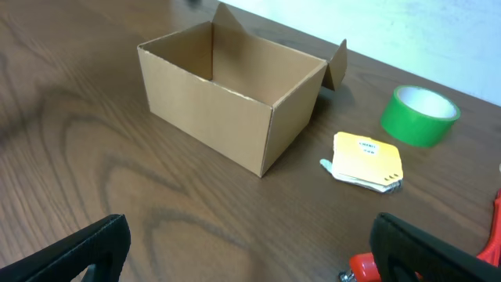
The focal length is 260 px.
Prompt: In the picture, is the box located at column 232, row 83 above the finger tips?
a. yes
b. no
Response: a

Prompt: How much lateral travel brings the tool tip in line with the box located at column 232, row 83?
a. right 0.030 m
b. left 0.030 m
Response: b

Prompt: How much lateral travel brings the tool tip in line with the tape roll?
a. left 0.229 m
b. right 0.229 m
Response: b

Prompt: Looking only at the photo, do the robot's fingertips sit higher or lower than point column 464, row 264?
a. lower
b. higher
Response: b

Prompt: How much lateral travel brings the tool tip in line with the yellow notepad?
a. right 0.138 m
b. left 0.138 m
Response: a

